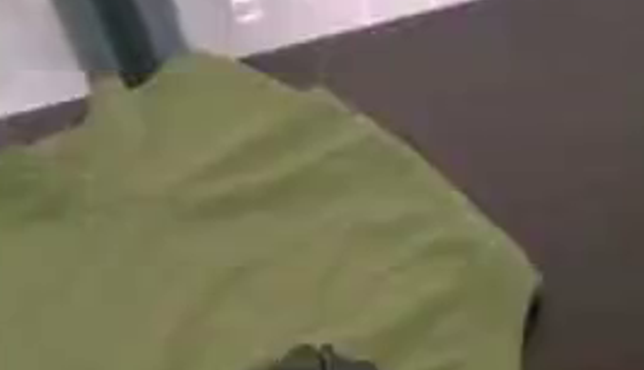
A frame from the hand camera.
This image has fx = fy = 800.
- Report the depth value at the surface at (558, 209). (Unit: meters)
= 0.34
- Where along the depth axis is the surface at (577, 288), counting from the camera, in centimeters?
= 30
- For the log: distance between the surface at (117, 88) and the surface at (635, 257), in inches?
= 14
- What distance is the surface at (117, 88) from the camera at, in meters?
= 0.55
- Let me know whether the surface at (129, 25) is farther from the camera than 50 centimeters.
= yes
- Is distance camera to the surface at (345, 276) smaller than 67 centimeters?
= yes
